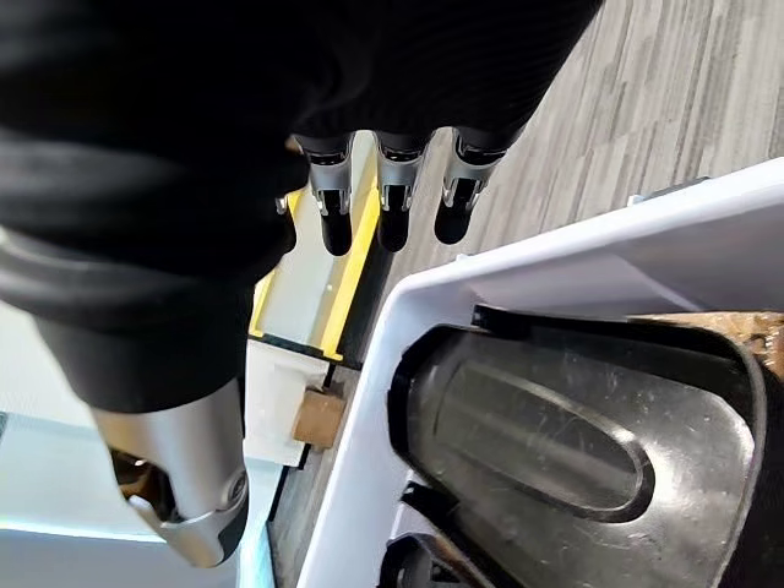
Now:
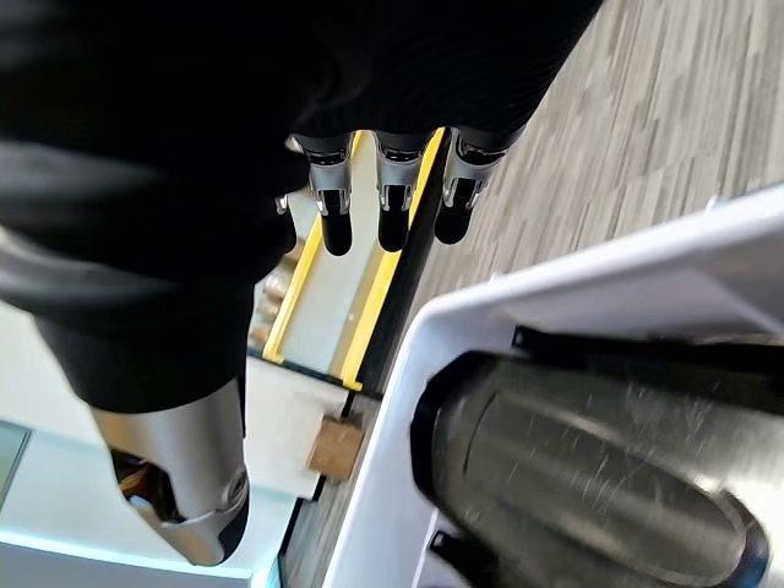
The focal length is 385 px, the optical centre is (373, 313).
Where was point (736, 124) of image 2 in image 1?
[698, 89]
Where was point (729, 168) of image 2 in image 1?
[690, 133]
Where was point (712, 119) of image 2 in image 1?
[676, 83]
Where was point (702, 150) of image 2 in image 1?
[665, 115]
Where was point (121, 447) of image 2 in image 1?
on the gripper
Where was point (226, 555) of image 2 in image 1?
on the gripper
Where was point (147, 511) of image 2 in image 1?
on the gripper
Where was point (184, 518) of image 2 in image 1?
on the gripper
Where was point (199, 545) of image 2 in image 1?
on the gripper
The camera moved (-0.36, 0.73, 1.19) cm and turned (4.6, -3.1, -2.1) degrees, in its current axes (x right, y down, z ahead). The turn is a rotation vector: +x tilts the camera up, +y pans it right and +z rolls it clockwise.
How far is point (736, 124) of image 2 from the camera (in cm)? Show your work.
In image 1: (698, 89)
Lens distortion: small
Without the rotation = (698, 89) rotated by (-4.6, 3.1, 2.1) degrees = (728, 131)
Parallax in x = 728 - 736 = -8 px, too small to triangulate
Depth ≈ 65.9 cm
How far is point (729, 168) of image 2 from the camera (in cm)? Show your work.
In image 1: (690, 133)
Lens distortion: small
Without the rotation = (690, 133) rotated by (-4.6, 3.1, 2.1) degrees = (721, 174)
Parallax in x = 721 - 729 = -8 px, too small to triangulate
Depth ≈ 64.8 cm
